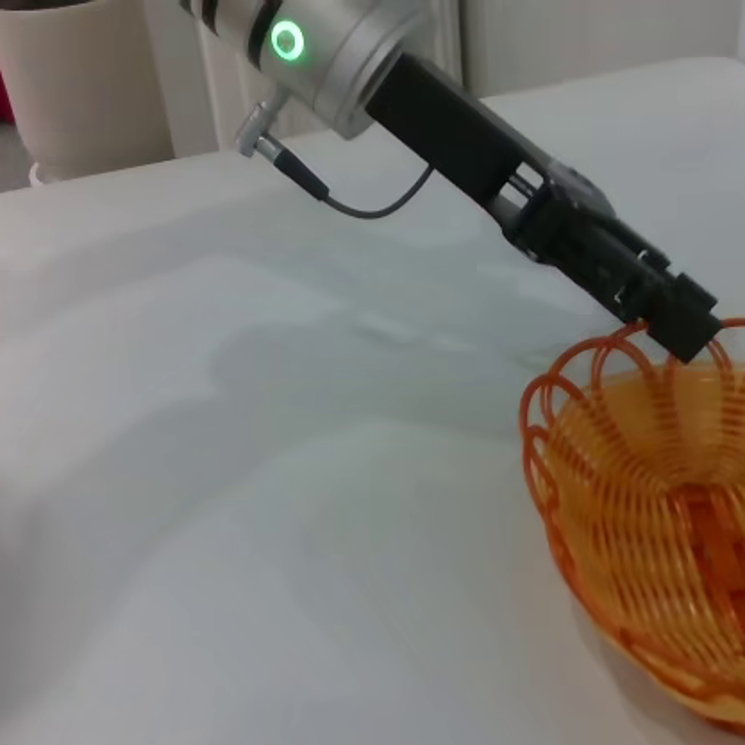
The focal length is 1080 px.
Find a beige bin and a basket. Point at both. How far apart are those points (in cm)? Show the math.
Beige bin: pixel (77, 66), depth: about 163.8 cm
Basket: pixel (720, 495), depth: about 38.0 cm
Gap across the image: about 78.1 cm
Depth gap = 163.8 - 38.0 = 125.8 cm
Distance = sqrt(gap across the image^2 + depth gap^2) = sqrt(78.1^2 + 125.8^2) = 148.1 cm
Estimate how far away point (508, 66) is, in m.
1.226
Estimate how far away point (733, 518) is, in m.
0.371
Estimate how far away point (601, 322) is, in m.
0.497
